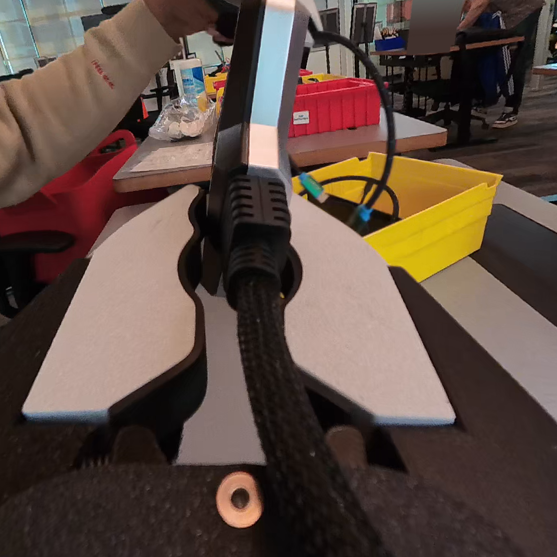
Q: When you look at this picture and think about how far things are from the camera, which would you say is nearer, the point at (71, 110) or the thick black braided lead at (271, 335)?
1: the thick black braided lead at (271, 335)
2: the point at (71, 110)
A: 1
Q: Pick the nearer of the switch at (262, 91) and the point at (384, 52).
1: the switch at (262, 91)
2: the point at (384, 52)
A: 1
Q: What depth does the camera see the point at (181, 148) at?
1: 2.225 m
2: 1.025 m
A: 2
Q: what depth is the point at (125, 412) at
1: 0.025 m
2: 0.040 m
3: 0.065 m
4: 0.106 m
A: 3
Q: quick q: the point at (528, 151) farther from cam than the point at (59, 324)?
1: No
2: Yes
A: 2
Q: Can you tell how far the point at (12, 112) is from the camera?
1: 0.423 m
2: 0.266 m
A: 1
